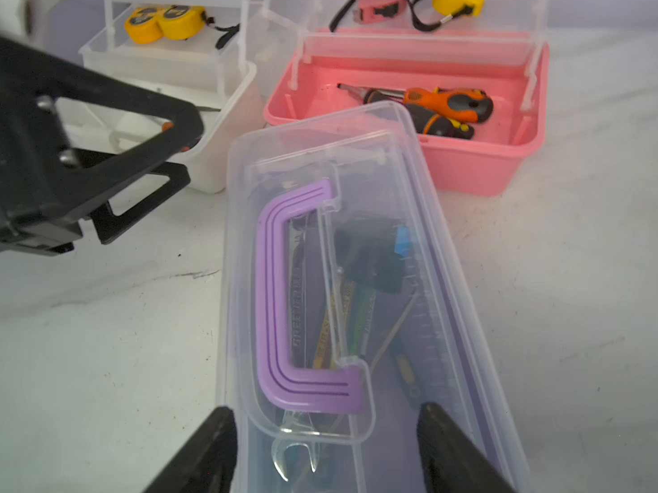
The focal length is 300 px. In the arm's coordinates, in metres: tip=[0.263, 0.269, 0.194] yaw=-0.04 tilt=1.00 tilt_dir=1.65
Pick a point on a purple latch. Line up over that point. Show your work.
Purple latch: pixel (300, 389)
Where the gripper would land: (366, 434)
Error right in the image ≈ -0.024 m
Error up in the image ≈ 0.017 m
Image right, in the arm's axes = (cos(yaw), sin(yaw)) = (cos(-0.04), sin(-0.04)) = (0.999, -0.040)
Image up, in the arm's axes = (-sin(yaw), cos(yaw)) = (0.040, 0.999)
Move = error right × image right + error up × image up = -0.024 × (0.999, -0.040) + 0.017 × (0.040, 0.999) = (-0.023, 0.018) m
Target = tip + move = (0.263, 0.269) + (-0.023, 0.018) = (0.240, 0.287) m
Length of the move = √((-0.023)² + 0.018²) = 0.029 m
Lined up before moving (within 0.02 m)? 0.029 ≥ 0.02, so no
